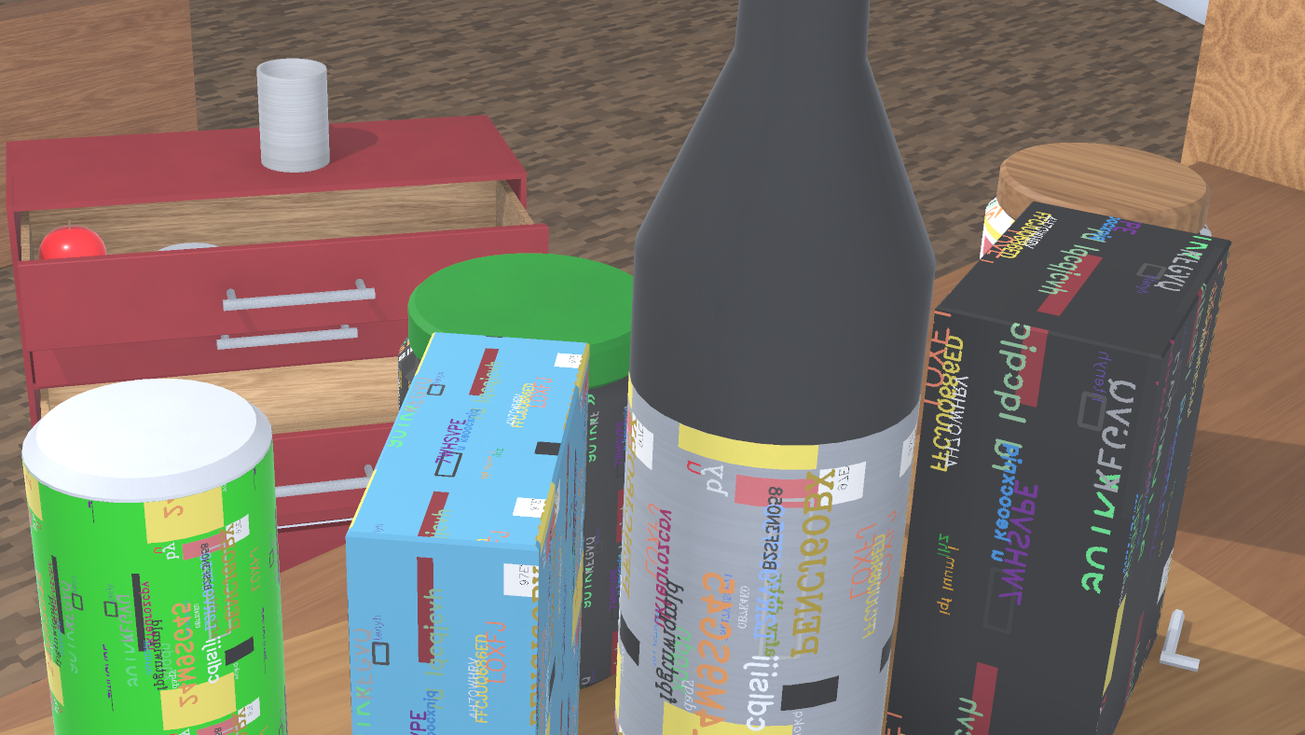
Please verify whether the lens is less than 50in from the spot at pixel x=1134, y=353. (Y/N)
Y

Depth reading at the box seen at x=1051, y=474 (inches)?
21.2

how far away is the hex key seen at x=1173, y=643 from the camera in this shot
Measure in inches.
25.5

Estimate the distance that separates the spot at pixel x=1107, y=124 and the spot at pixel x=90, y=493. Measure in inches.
144.2

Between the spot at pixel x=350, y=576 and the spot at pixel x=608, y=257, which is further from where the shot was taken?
spot at pixel x=608, y=257

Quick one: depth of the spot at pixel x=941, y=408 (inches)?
21.5

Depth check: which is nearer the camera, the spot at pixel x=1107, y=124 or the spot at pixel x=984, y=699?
spot at pixel x=984, y=699

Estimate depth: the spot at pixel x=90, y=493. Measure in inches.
19.0

